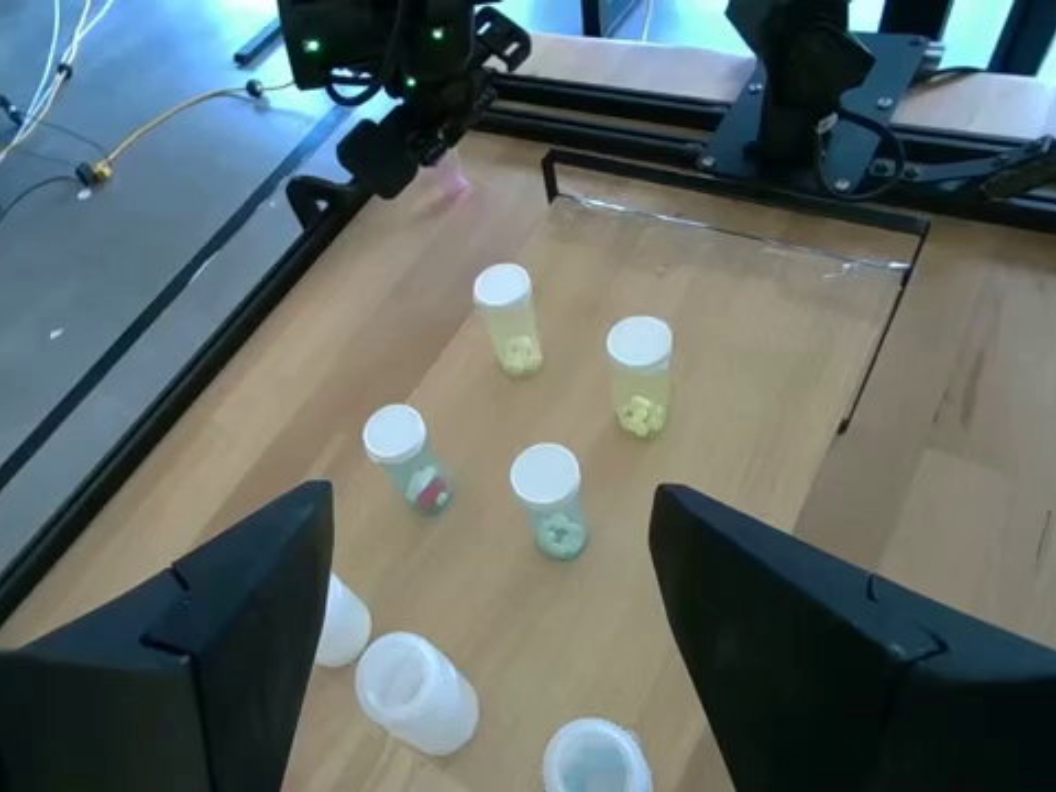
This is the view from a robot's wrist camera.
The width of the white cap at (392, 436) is 2.6 centimeters.
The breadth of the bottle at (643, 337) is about 2.3 centimeters.
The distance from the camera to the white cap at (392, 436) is 30.1 centimeters.
